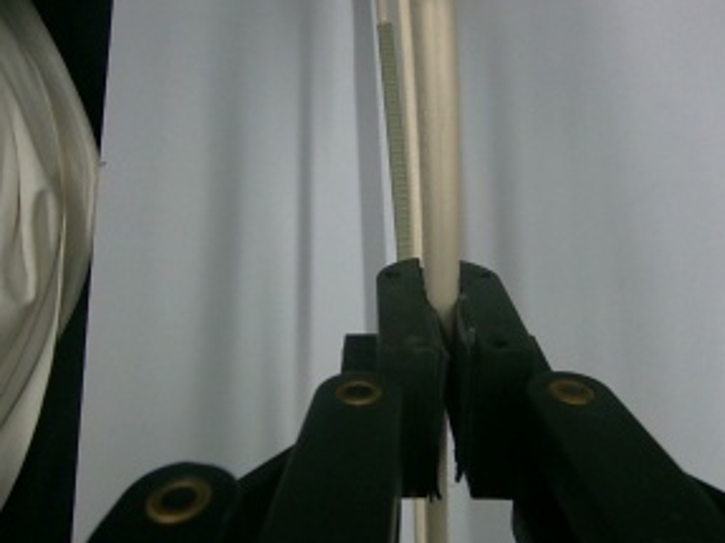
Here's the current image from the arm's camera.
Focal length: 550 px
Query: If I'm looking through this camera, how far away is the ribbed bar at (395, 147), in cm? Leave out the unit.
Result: 21.7
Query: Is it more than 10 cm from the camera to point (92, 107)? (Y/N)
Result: Y.
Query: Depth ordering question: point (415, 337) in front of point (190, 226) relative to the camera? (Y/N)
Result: Y.
